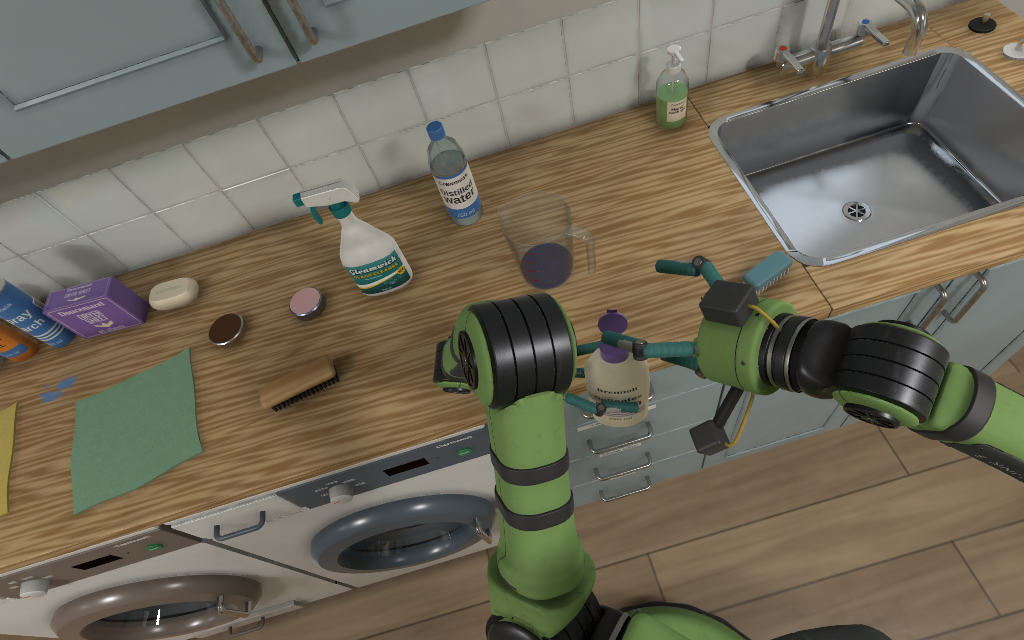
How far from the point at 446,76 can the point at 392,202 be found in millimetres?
293

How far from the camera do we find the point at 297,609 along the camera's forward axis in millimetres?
1730

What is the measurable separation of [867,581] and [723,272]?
1051 mm

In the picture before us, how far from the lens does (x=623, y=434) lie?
1.254 metres

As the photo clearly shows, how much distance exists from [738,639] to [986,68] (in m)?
1.293

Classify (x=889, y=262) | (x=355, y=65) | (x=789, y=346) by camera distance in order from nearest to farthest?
1. (x=789, y=346)
2. (x=889, y=262)
3. (x=355, y=65)

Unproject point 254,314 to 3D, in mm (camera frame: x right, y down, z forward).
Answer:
(-520, -11, 1169)

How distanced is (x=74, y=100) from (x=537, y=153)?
81.3cm

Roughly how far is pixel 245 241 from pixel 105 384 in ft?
1.298

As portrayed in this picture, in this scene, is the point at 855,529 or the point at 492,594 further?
the point at 855,529

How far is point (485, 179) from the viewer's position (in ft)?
4.083

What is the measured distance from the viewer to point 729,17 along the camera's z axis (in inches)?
45.39

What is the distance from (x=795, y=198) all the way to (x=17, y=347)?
1.682m

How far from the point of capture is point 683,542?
1.623m

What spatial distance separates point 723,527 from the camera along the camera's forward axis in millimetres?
1624

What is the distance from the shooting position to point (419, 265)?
3.783 feet

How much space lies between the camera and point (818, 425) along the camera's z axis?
1.549m

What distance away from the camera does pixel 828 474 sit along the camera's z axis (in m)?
1.643

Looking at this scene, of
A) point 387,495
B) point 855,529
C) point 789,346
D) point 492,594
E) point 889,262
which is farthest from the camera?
point 855,529

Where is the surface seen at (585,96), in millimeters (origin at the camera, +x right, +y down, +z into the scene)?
(155, -472, 1224)

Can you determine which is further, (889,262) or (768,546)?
(768,546)

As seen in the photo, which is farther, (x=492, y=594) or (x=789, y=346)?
(x=492, y=594)

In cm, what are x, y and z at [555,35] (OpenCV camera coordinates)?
(8.2, -53.9, 109.6)
